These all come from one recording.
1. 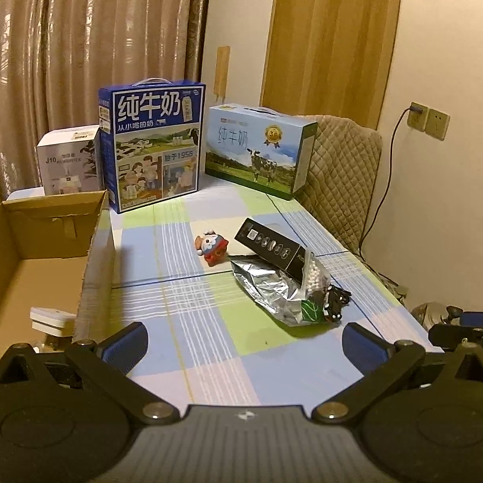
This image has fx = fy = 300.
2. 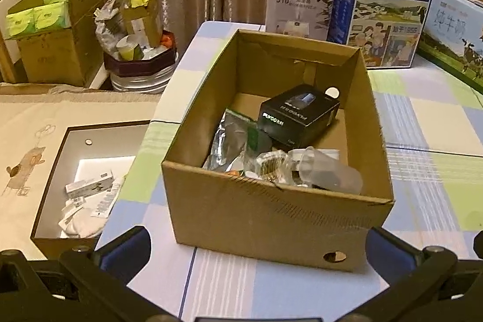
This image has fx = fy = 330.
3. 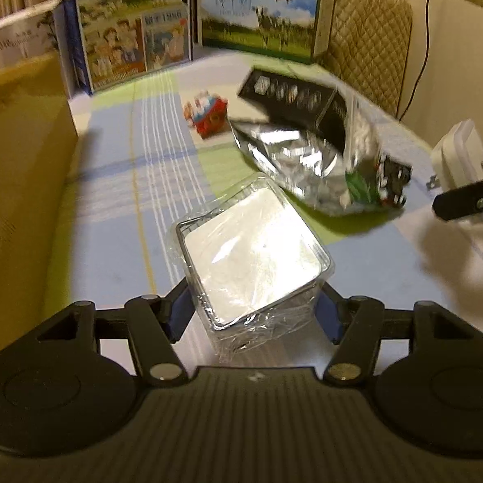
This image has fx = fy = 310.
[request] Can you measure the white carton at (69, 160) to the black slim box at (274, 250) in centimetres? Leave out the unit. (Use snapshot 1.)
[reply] 46.0
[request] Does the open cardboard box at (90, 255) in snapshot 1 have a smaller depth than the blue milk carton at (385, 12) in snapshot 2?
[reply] yes
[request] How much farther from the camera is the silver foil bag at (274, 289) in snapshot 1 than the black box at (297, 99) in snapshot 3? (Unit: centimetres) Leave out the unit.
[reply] 15.9
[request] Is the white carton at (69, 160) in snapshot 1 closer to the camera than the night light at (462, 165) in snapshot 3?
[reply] no
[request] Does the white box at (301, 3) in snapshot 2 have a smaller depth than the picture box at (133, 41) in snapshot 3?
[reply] no
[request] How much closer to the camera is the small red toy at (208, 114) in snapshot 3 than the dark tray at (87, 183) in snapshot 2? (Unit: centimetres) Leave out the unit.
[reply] 36.5
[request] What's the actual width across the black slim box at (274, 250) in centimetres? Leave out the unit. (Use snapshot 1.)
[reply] 4.8
